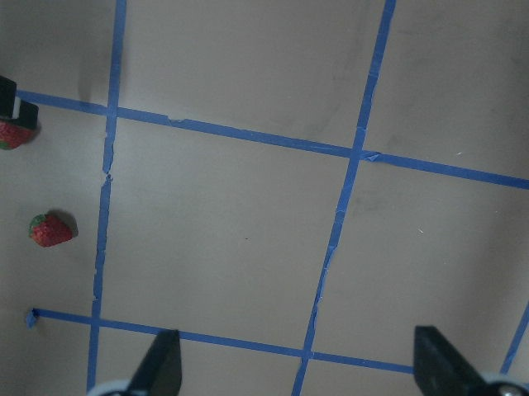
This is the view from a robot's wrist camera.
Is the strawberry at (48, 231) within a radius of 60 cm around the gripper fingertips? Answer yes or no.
yes
